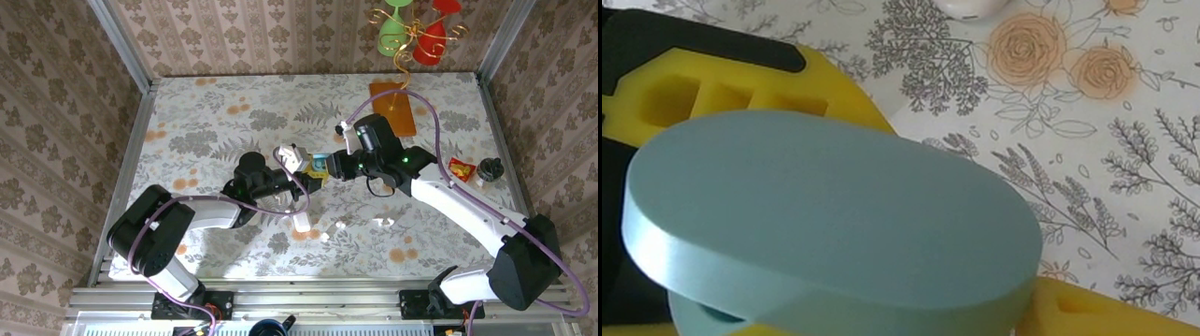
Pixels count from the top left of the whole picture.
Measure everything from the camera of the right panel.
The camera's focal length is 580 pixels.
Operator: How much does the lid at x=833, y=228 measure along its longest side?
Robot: 0.054 m.
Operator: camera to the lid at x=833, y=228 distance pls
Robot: 0.073 m.
